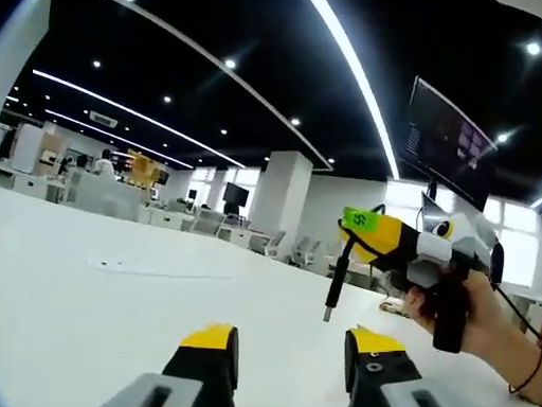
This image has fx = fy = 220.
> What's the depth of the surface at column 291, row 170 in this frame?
It's roughly 4.33 meters from the lens.
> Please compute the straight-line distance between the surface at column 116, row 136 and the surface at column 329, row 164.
The distance is about 6.24 meters.
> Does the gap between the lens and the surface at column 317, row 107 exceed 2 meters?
Yep.
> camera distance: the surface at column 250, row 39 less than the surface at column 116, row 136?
Yep.
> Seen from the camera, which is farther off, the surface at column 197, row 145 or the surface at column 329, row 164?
It's the surface at column 197, row 145.
